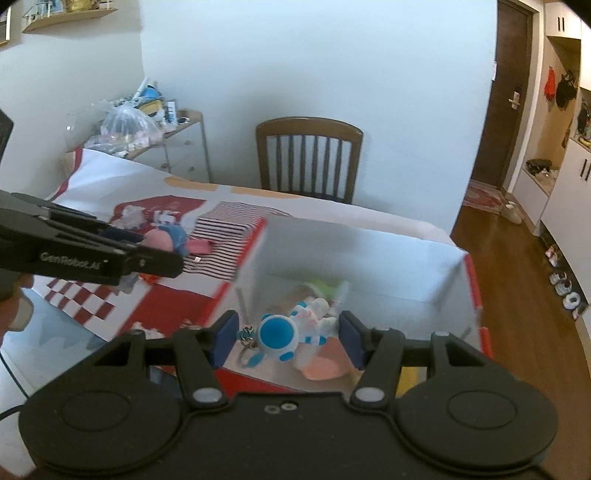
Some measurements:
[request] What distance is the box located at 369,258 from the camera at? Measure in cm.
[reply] About 35.2 cm from the camera.
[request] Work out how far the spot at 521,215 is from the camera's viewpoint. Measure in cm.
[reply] Roughly 184.0 cm from the viewpoint.
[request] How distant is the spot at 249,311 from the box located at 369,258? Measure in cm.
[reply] The distance is about 17.1 cm.
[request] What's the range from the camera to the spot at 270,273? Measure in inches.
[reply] About 16.2 in.
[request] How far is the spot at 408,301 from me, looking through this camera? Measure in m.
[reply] I'd say 0.371 m.
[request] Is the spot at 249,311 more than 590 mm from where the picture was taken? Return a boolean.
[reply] False
